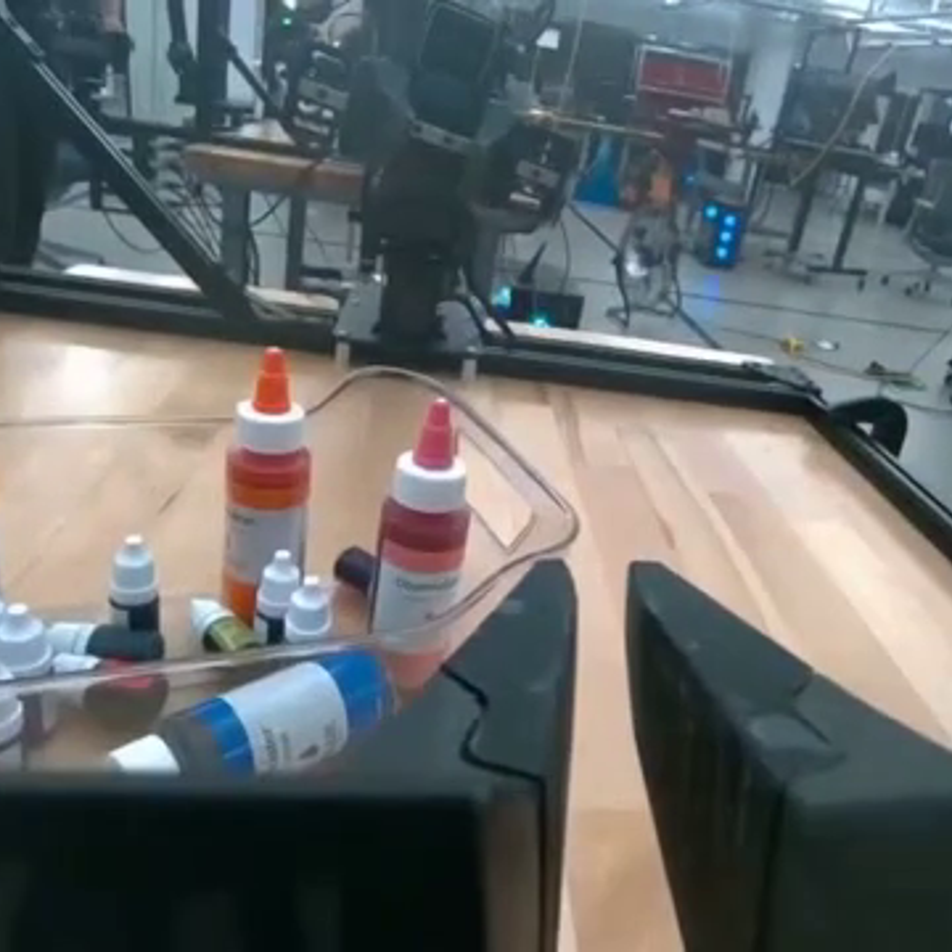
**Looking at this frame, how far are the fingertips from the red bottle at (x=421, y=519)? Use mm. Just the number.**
224

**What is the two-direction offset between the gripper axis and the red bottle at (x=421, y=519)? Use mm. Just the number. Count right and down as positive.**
(-43, 76)

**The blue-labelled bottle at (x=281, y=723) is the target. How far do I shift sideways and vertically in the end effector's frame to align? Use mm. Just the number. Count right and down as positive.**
(-85, 122)

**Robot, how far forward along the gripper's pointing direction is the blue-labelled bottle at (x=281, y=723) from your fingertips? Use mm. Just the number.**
141

